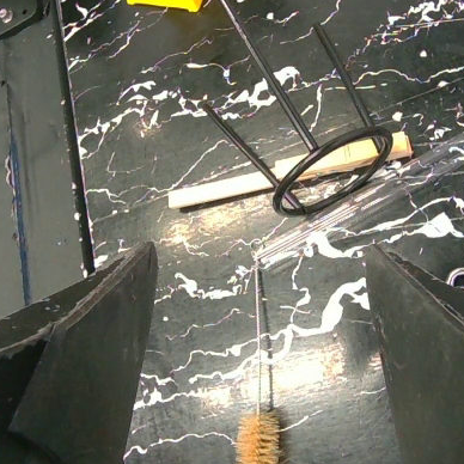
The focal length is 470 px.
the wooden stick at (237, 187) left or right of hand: Left.
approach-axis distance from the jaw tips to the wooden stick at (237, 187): 5.5 inches.
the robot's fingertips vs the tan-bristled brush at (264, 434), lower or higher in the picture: Higher.
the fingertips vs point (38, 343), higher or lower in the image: Higher.
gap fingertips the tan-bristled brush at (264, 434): 7.2 inches.
